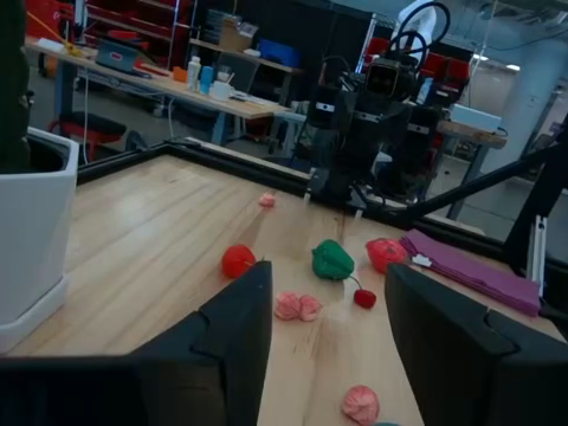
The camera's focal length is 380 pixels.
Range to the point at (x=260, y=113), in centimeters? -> 216.2 cm from the camera.
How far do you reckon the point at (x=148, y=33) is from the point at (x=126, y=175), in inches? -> 134.2 in
